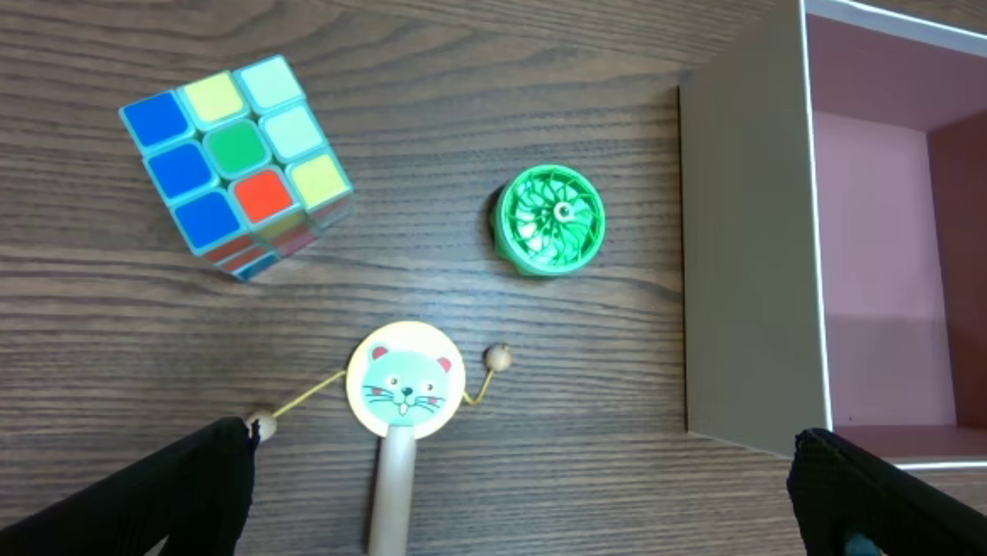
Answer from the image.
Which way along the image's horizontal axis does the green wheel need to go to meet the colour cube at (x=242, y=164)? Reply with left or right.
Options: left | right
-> left
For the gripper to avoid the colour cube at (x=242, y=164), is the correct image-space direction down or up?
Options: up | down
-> down
